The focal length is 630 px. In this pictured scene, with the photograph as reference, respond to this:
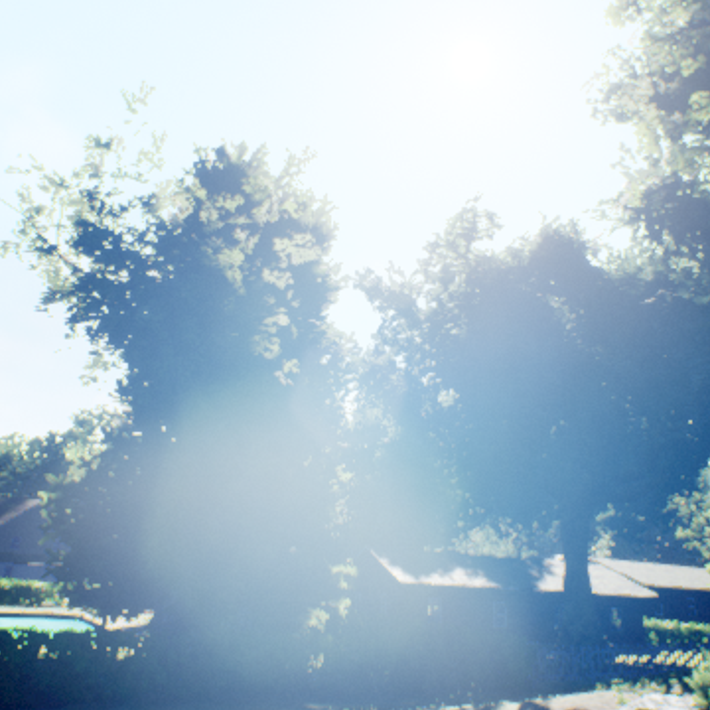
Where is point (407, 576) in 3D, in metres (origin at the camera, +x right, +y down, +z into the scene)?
(3.50, 14.35, 42.07)

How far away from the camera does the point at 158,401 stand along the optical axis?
2607 cm

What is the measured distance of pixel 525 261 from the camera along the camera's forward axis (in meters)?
39.7

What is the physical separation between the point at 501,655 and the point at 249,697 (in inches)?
407

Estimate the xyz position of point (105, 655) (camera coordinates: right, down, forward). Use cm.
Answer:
(-733, 881, 1944)

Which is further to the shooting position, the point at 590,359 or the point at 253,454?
the point at 590,359

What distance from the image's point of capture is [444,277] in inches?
1698

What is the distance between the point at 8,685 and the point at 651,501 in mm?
40066

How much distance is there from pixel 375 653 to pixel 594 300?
22.2m

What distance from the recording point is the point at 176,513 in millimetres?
26179

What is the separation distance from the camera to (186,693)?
64.2 ft

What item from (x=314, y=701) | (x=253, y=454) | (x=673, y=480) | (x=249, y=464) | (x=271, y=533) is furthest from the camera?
(x=673, y=480)

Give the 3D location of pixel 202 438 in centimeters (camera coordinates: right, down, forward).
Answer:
(-631, 339, 2674)

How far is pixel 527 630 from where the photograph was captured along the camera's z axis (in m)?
44.6

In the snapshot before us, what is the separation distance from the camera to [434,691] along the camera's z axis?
23.5 m

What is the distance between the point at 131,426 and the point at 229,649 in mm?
11933

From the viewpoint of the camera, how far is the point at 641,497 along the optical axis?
144 ft

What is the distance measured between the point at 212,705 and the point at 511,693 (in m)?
11.4

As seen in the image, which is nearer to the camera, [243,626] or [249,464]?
[249,464]

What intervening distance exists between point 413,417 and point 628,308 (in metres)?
15.5

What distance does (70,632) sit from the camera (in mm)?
18356

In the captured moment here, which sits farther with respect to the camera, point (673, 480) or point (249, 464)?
point (673, 480)

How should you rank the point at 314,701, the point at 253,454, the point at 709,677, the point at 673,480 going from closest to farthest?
the point at 709,677 < the point at 314,701 < the point at 253,454 < the point at 673,480
